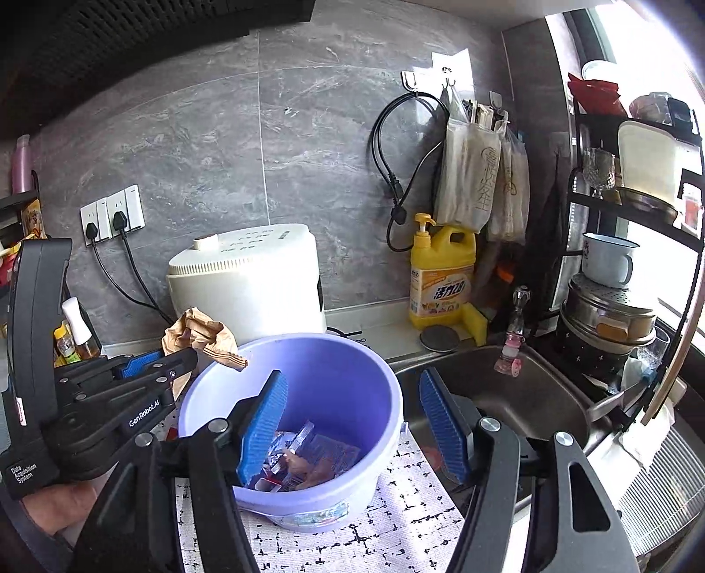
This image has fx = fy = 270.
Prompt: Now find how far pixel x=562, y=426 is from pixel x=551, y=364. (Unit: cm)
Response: Around 13 cm.

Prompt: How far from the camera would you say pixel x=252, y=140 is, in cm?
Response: The camera is 40 cm from pixel x=252, y=140.

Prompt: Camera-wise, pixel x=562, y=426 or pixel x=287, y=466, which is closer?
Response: Pixel x=287, y=466 is closer.

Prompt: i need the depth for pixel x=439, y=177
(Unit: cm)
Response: Depth: 49 cm.

